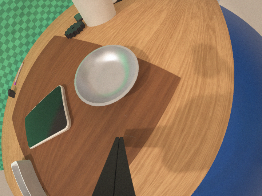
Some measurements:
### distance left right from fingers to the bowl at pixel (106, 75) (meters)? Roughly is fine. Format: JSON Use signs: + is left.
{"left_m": 0.02}

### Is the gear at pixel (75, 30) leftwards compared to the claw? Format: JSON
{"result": true}

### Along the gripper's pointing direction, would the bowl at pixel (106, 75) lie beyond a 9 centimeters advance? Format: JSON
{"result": false}

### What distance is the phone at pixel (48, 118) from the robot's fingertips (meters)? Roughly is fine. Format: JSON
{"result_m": 0.12}

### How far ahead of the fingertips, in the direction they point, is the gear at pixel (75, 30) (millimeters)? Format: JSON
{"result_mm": 123}

